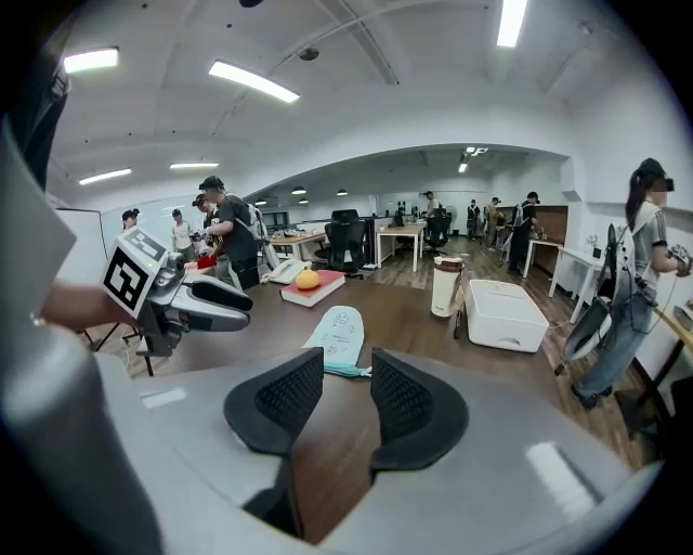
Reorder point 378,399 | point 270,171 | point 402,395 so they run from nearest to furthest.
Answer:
point 402,395
point 378,399
point 270,171

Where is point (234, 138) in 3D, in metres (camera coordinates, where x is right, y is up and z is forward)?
(-2.824, 3.381, 2.943)

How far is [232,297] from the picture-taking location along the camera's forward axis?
22.1cm

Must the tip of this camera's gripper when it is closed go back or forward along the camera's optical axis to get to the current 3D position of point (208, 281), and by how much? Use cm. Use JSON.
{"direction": "forward", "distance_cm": 9.9}

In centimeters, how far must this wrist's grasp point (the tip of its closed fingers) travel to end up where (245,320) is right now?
14.8

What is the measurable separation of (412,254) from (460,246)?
6.102 feet

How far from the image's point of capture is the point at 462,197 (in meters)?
4.616

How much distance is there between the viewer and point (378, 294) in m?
0.669

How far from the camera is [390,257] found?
12.754 ft

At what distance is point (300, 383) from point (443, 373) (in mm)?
76

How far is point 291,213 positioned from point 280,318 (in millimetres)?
6097

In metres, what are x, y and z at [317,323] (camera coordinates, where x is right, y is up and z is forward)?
(-0.091, -0.165, 0.506)

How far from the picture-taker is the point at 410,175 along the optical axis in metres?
4.967

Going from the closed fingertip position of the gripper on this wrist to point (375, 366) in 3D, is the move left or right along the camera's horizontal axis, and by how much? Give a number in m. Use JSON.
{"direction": "right", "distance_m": 0.026}

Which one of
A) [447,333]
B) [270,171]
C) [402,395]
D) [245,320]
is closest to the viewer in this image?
[402,395]

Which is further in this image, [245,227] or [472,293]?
[245,227]

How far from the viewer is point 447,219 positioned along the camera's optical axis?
10.535 ft

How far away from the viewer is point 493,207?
3.592m

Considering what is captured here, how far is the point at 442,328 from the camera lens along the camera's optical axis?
0.422 metres

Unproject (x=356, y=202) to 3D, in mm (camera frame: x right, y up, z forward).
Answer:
(362, 2403, 5365)

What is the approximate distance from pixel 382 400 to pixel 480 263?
4.091m

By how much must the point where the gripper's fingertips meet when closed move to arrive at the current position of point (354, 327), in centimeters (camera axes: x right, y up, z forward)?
(2.9, -9.2, 30.4)

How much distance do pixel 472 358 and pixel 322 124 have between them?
13.158ft

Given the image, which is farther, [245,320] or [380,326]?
[380,326]

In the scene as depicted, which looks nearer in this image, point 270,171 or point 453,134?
point 453,134

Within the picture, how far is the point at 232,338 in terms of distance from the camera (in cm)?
42.7

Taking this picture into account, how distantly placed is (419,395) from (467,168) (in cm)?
673.6
